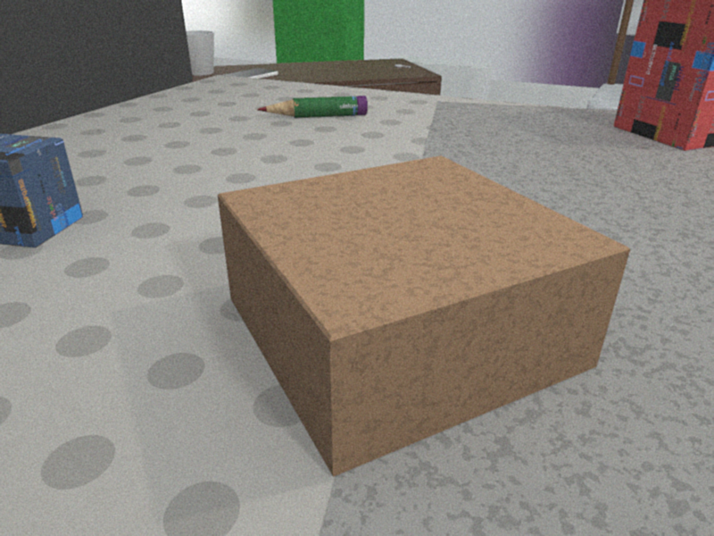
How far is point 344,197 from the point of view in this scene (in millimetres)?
201

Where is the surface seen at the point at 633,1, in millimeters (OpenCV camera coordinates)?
(999, -964, 1963)

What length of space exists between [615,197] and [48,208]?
12.53 inches

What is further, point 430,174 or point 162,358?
point 430,174

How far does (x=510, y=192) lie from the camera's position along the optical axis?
0.678ft

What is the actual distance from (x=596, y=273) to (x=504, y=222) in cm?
3.4

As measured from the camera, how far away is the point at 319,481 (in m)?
0.15

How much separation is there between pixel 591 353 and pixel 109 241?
230 millimetres

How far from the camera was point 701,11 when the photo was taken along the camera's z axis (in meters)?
0.38

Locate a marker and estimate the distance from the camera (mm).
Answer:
[320,106], 483 mm

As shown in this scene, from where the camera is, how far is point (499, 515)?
14.1 cm

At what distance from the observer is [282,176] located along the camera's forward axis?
0.36 metres

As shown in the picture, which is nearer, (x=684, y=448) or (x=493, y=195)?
(x=684, y=448)

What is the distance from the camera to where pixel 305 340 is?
5.69 inches

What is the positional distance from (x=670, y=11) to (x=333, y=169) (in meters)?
0.28

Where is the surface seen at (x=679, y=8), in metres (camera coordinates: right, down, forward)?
(0.235, -0.189, 0.395)

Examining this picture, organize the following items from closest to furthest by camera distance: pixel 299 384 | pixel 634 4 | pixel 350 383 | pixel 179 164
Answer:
pixel 350 383, pixel 299 384, pixel 179 164, pixel 634 4

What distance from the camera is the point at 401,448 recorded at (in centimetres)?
15.9
